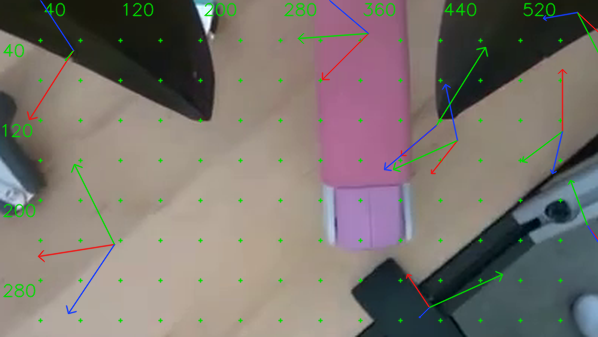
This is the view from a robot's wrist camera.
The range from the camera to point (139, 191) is 25.0 centimeters.
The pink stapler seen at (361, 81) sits 17.8 centimeters from the camera.
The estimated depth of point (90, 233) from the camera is 25.4 centimeters.
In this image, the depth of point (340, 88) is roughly 18.1 centimeters.
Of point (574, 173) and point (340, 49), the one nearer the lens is point (340, 49).
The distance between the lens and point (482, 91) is 8.3 centimeters.
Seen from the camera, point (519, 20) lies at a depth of 5.9 centimeters.
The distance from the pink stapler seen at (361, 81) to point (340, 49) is 1.4 centimeters.
